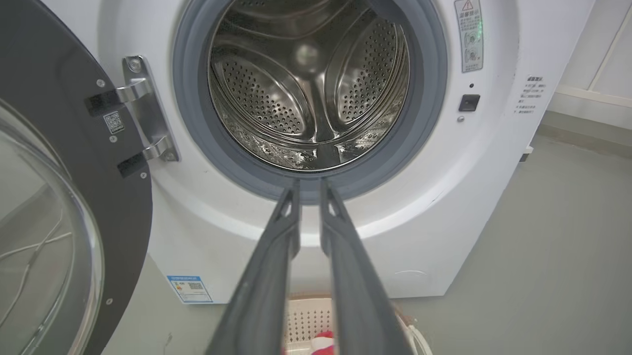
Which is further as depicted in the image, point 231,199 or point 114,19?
point 231,199

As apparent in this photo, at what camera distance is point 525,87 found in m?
0.288

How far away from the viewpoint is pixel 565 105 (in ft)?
4.475

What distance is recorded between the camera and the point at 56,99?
0.675 feet

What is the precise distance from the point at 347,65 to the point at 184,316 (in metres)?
0.774

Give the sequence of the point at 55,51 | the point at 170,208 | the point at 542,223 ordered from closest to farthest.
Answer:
the point at 55,51
the point at 170,208
the point at 542,223

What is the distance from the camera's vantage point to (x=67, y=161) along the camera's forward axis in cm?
22.0

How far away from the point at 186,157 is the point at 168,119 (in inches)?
2.35

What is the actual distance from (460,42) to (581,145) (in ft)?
4.990

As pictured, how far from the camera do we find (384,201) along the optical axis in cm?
41.3

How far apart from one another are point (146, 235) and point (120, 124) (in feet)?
0.489

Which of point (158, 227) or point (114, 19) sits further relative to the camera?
point (158, 227)

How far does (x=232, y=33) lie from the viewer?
0.628 meters

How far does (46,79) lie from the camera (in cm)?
19.6

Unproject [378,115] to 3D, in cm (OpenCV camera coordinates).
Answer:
(19.2, -17.0, 73.8)

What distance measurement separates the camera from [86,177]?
0.238m

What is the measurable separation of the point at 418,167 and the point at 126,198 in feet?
1.302

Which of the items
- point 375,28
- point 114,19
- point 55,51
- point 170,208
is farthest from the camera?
point 375,28

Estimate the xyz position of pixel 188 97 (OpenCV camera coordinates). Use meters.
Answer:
(-0.161, -0.094, 0.308)

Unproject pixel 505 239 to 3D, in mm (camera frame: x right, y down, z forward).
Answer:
(578, 208, 724)

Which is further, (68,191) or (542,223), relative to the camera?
(542,223)

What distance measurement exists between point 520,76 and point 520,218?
28.50 inches

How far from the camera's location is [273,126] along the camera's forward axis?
0.780 meters
